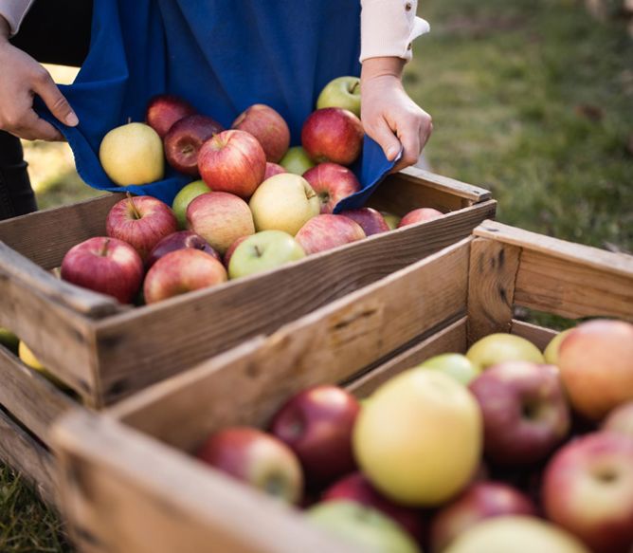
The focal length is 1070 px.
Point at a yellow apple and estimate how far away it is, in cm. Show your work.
Position in the image: (419, 437)
Endpoints: (403, 504), (436, 371)
Size in the image = sqrt((436 - 403)**2 + (504 - 371)**2) = 137 px
True size ~ 8.7 cm
Distance from the camera = focal length * true size / size in the image = 1070 * 8.7 / 137 = 67.9 cm
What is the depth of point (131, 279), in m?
0.877
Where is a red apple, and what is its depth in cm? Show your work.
Position in the image: (255, 461)
Endpoints: (207, 438), (302, 484)
Size in the image = sqrt((302 - 207)**2 + (484 - 438)**2) = 106 px
True size ~ 6.8 cm
Distance from the camera = focal length * true size / size in the image = 1070 * 6.8 / 106 = 68.6 cm
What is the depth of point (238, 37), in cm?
111.5
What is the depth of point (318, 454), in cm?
72.4
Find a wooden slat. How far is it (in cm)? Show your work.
Position in the image: (259, 304)
Endpoints: (99, 363), (495, 204)
Size in the image = sqrt((495 - 99)**2 + (363 - 204)**2) = 427 px
True size ~ 32.3 cm
Distance from the camera = focal length * true size / size in the image = 1070 * 32.3 / 427 = 80.9 cm
